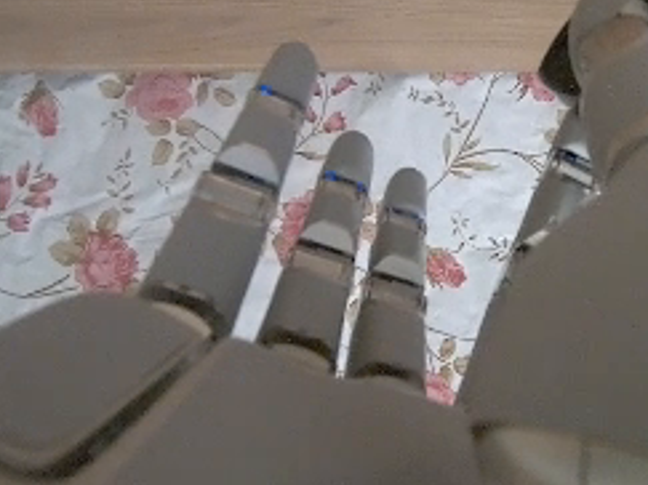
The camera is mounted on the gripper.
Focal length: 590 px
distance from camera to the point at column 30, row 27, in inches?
20.9 in
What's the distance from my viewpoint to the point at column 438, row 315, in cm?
55.2 cm
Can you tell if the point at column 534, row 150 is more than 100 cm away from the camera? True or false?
false
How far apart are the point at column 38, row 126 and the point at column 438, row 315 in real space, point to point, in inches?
16.1 in
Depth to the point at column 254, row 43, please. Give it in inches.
21.1 in
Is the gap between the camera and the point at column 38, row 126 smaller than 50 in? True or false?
true
